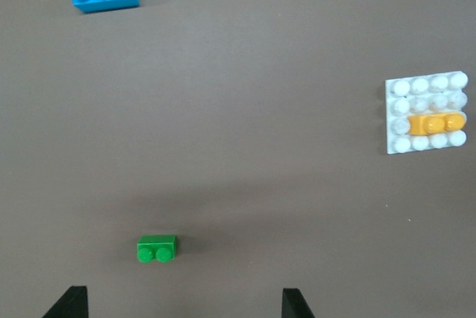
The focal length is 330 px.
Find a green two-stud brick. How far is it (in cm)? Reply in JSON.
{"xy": [156, 247], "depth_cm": 55.7}
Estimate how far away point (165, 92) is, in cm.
55.3
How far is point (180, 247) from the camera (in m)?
0.60
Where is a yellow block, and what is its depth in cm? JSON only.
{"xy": [426, 124], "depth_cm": 54.1}
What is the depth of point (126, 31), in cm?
53.5
